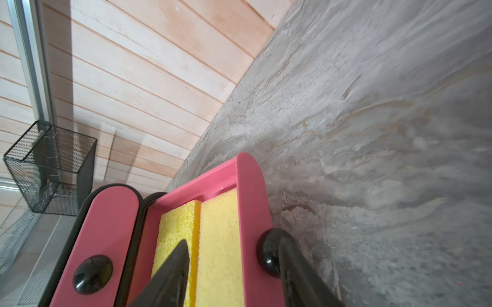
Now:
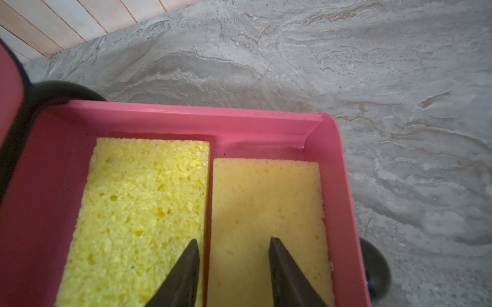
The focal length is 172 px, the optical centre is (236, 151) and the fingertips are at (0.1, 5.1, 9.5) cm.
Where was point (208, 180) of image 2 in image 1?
[195, 220]
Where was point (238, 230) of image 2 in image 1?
[209, 241]
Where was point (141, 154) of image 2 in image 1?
[172, 217]
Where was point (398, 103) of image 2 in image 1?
[326, 106]
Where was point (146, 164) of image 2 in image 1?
[174, 221]
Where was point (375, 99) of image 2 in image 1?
[311, 113]
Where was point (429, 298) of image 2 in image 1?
[389, 277]
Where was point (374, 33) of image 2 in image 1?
[302, 66]
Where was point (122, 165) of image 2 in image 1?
[167, 225]
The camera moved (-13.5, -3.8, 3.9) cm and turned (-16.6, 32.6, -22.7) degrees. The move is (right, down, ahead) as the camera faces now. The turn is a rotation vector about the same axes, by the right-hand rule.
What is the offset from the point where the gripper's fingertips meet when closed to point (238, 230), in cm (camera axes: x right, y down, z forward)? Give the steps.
Match in image 1: (209, 241)
Lens distortion: small
Without the rotation = (209, 241) rotated by (16.6, -32.6, 22.7) degrees = (61, 161)
Shift in x = 61 - 238 = -177 px
Pixels from centre = 61 - 236 = -175 px
Depth = (focal length * move right - pixels from centre * move ahead) / shift = (172 * (-13.5) - (-175) * 3.9) / (-177) = (-2322 - (-682.5)) / (-177) = -1639.5 / (-177) = 9.3 cm
Right of the camera: about 0.1 cm
Down from the camera: about 4.0 cm
From the fingertips = (right, down, depth) - fingertips = (0.1, 4.0, 9.3) - (0.1, 5.1, 9.5) = (0.0, -1.1, -0.2) cm
If I closed now, would that point be between the fingertips? maybe
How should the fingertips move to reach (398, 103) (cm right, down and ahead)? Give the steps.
Match in image 1: (326, 106)
Lens distortion: small
Without the rotation = (326, 106) rotated by (16.6, -32.6, 22.7) degrees = (245, 77)
Shift in x = 245 - 398 = -153 px
Pixels from centre = 245 - 236 = 9 px
Depth = (focal length * move right - pixels from centre * move ahead) / shift = (172 * (-13.5) - 9 * 3.9) / (-153) = (-2322 - 35.1) / (-153) = -2357.1 / (-153) = 15.4 cm
Right of the camera: about 14.6 cm
Down from the camera: about -4.1 cm
From the fingertips = (right, down, depth) - fingertips = (14.6, -4.1, 15.4) - (0.1, 5.1, 9.5) = (14.5, -9.2, 5.9) cm
If I closed now, would that point be between the fingertips? no
